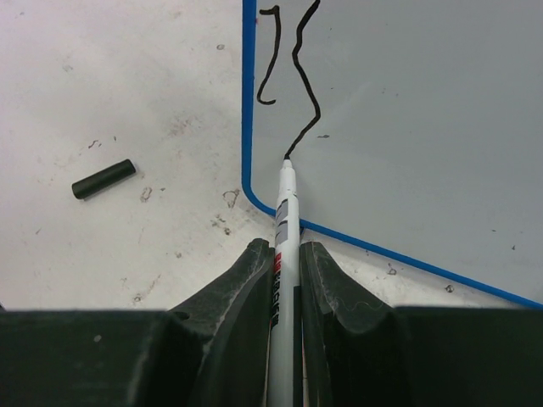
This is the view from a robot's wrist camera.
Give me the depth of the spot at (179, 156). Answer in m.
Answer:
0.273
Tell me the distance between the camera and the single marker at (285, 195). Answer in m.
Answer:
0.164
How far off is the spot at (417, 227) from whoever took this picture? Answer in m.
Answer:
0.193
